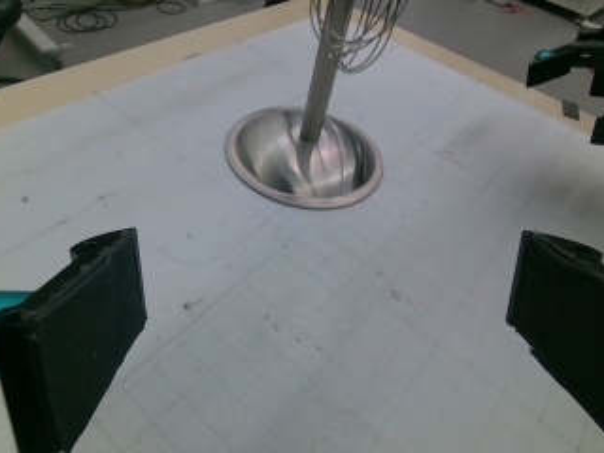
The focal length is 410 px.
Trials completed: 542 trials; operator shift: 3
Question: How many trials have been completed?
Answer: 542 trials

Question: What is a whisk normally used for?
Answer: Beating or mixing food

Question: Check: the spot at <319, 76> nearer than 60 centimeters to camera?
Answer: yes

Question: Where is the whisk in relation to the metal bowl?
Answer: The whisk is standing with its handle end in the metal bowl.

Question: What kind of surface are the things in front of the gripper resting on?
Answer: A white tabletop with faint grid lines and scuff marks

